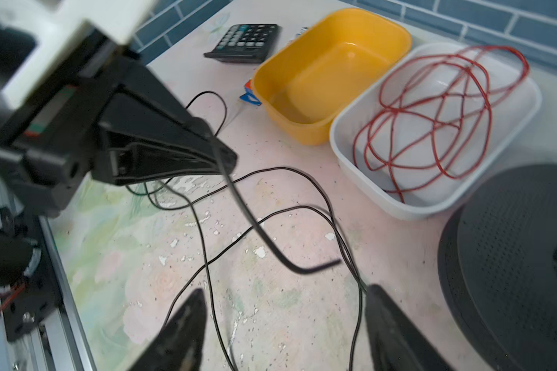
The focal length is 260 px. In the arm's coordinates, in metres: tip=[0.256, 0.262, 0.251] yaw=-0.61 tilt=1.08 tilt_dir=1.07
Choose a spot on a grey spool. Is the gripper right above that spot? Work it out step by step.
Grey spool: at (540, 254)
Where the gripper would land: (324, 328)
Gap right in the picture ≈ 0.201 m
Gap up in the picture ≈ 0.046 m
Picture right, in the arm's axes = (cos(yaw), sin(yaw)) = (cos(-0.61), sin(-0.61)) = (0.820, -0.573)
Picture up, in the arm's axes = (-sin(yaw), cos(yaw)) = (0.573, 0.820)
Move = gap right * picture right + gap up * picture up = 0.201 * (0.820, -0.573) + 0.046 * (0.573, 0.820) = (0.191, -0.077) m
New position = tip + move = (0.256, 0.262) + (0.191, -0.077) = (0.447, 0.185) m
Distance to move = sqrt(0.191^2 + (-0.077)^2) = 0.206 m
Lined up (within 0.02 m)? 0.206 >= 0.02, so no
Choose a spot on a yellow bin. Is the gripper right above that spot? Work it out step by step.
Yellow bin: at (324, 69)
Where the gripper would land: (324, 328)
Gap right in the picture ≈ 0.040 m
Gap up in the picture ≈ 0.386 m
Picture right, in the arm's axes = (cos(yaw), sin(yaw)) = (cos(-0.61), sin(-0.61)) = (0.820, -0.573)
Picture up, in the arm's axes = (-sin(yaw), cos(yaw)) = (0.573, 0.820)
Move = gap right * picture right + gap up * picture up = 0.040 * (0.820, -0.573) + 0.386 * (0.573, 0.820) = (0.254, 0.294) m
New position = tip + move = (0.256, 0.262) + (0.254, 0.294) = (0.510, 0.556) m
Distance to move = sqrt(0.254^2 + 0.294^2) = 0.389 m
Lined up (within 0.02 m)? 0.389 >= 0.02, so no
